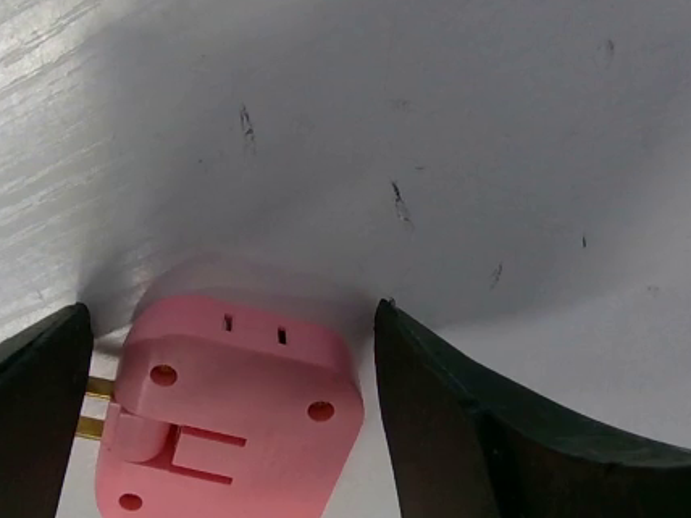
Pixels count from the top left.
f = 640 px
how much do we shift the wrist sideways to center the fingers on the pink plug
0.002m to the right
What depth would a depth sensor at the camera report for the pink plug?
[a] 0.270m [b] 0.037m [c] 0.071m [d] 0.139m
d
